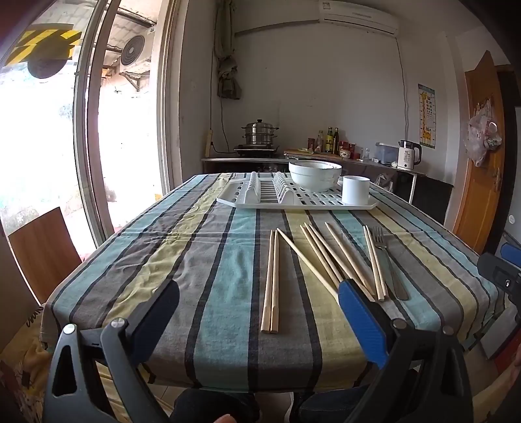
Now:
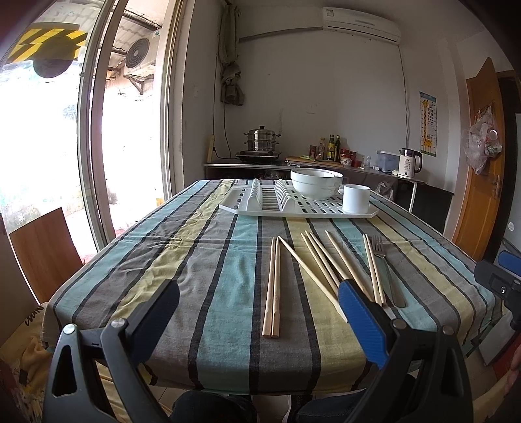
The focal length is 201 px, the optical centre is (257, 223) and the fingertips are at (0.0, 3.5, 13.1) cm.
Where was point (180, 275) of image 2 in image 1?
[177, 270]
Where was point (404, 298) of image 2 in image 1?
[406, 291]
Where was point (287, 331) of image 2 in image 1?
[286, 326]
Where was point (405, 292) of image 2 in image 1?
[407, 285]
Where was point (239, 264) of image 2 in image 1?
[237, 258]
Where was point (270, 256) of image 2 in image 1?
[269, 248]
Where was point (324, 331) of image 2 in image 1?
[325, 325]
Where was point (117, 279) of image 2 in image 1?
[114, 276]
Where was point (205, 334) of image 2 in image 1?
[202, 330]
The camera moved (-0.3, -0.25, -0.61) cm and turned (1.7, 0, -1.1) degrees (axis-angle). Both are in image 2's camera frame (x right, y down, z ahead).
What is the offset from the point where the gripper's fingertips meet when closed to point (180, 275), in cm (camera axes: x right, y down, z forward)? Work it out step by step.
Same point in image 1: (177, 270)
Lens distortion: small
With the camera's turn undone = (177, 270) rotated by (-1.7, 0, 1.1) degrees = (175, 275)
Shift in x = 175 − 180 = -5 px, too small to triangulate
Estimated depth ≈ 23.4 cm
Right of the camera ≈ -9.7 cm
Down from the camera ≈ 6.5 cm
From the fingertips = (right, down, depth) − fingertips = (-9.7, 6.5, 23.4) − (0.0, 3.5, 13.1) = (-9.7, 3.0, 10.3) cm
Between the fingers? no
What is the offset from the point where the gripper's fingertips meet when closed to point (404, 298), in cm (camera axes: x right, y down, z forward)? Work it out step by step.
Same point in image 1: (406, 291)
Lens distortion: too large to triangulate
Estimated depth ≈ 18.5 cm
Right of the camera ≈ 18.1 cm
Down from the camera ≈ 9.2 cm
From the fingertips = (right, down, depth) − fingertips = (18.1, 9.2, 18.5) − (0.0, 3.5, 13.1) = (18.1, 5.7, 5.4) cm
Between the fingers? no
